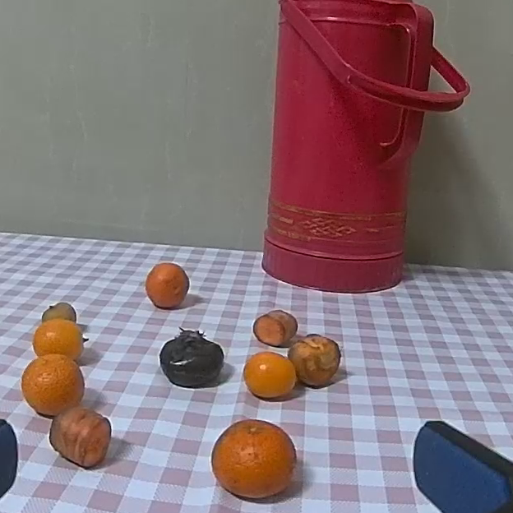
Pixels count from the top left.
Name the side of the dark round fruit at pixel column 189, row 358 where the red flask is, left or right.
Answer:
right
With x increasing rightward in the image, would sorting the list [the red flask, the dark round fruit at pixel column 189, row 358] by descending x leave it unchanged?
Answer:
yes
If a gradient fades the image to black at its top edge, which of the red flask or the dark round fruit at pixel column 189, row 358 would be dimmed more?
Answer:
the red flask
